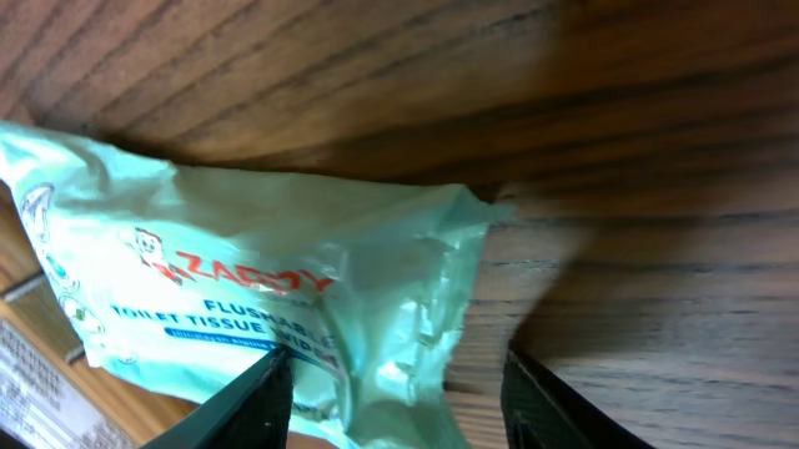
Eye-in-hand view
vertical end effector jog to the teal packet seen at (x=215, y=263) in wrist frame:
Up by 2.7 cm
the teal packet offset from gripper (L/R):
Left by 3.9 cm
